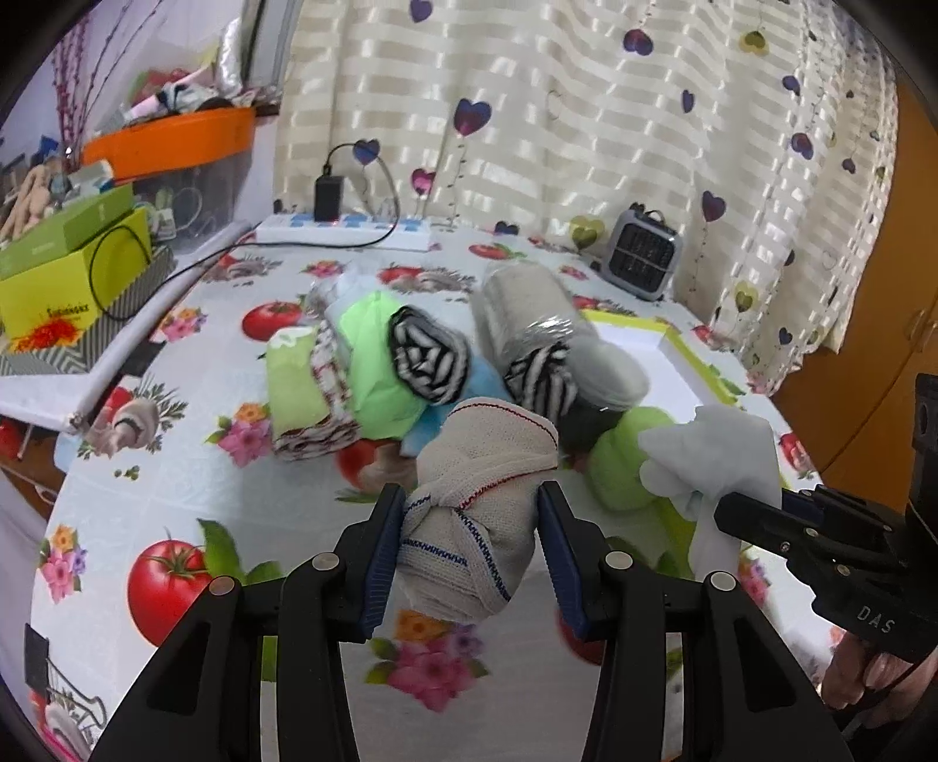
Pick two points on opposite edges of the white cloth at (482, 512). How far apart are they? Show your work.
True span ≈ 4.0 cm
Edge pixels: (412, 493), (535, 527)
Apparent span = √((535 - 412)² + (527 - 493)²) = 128 px
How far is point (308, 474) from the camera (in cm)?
20.1
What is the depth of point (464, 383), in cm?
22.9
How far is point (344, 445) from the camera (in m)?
0.216
